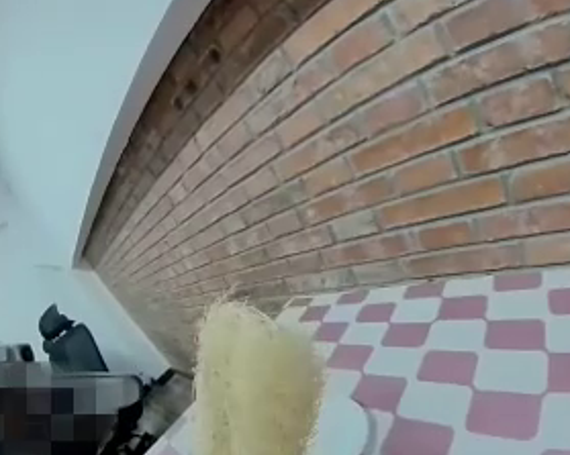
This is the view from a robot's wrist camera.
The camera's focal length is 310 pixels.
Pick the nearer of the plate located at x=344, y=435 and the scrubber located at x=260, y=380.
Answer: scrubber
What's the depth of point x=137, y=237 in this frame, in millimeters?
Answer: 1442
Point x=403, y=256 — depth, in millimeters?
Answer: 630
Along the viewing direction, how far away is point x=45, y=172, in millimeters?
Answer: 1377
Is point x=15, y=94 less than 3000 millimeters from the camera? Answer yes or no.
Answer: Yes.
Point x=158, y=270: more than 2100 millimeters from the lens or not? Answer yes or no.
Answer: No.
